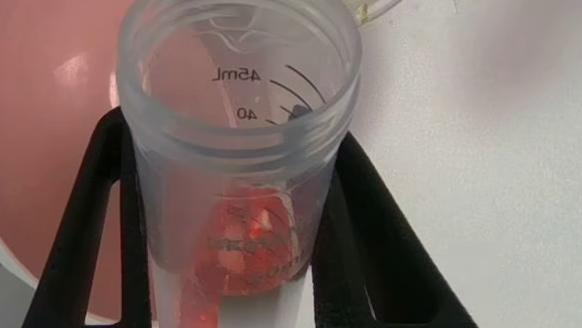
The distance from the surface at (372,232) to the surface at (385,22) is 166 mm.
In camera coordinates, the surface at (372,232) has a depth of 101 mm.
The surface at (427,39) is at a depth of 247 mm.
Given the surface at (241,304) and the surface at (549,166), the farther one from the lens is the surface at (549,166).
The photo places the surface at (490,59) at a depth of 241 mm.
Along the camera's viewing axis, the surface at (454,173) is 262 mm out.
